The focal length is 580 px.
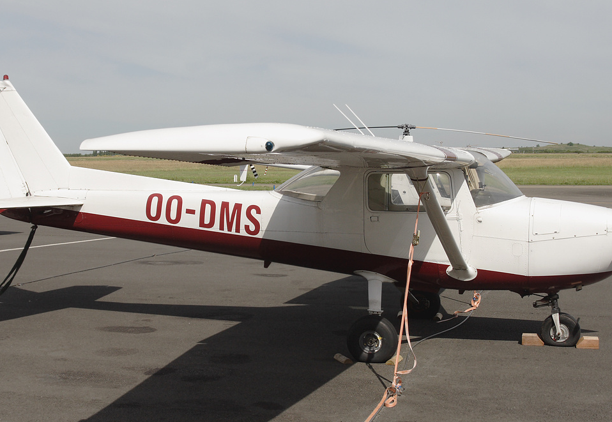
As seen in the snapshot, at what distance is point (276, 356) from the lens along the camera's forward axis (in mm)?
6472

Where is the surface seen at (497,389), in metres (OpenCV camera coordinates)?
(1.83, 1.70, 5.51)

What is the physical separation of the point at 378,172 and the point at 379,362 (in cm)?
215

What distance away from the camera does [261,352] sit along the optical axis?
6.61m

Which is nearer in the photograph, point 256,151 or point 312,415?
point 256,151

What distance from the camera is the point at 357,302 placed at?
30.1 feet

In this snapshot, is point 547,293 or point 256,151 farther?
point 547,293

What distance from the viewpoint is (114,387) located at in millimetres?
5501

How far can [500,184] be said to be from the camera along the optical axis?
272 inches

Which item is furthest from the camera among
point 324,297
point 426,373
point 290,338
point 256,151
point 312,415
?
point 324,297

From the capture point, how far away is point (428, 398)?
5.27 metres

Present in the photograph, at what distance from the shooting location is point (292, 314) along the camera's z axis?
8421 mm

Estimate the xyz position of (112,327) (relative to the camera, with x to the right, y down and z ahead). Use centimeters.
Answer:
(-260, 156, 769)

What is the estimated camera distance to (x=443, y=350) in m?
6.75

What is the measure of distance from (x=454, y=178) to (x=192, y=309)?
4363 mm

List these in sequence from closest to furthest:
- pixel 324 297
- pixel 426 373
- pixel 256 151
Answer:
pixel 256 151 → pixel 426 373 → pixel 324 297

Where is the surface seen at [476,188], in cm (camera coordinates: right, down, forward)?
(199, -26, 679)

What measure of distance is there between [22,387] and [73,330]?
6.76 ft

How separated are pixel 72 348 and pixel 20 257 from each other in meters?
2.71

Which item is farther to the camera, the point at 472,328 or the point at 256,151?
the point at 472,328

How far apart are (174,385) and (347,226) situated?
8.87 feet

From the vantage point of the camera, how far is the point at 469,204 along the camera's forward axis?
22.0ft

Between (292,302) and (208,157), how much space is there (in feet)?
16.9
